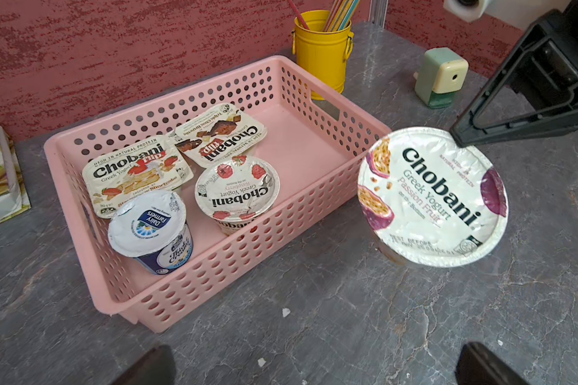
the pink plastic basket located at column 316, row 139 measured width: 34.0 centimeters.
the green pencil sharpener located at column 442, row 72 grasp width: 7.8 centimeters.
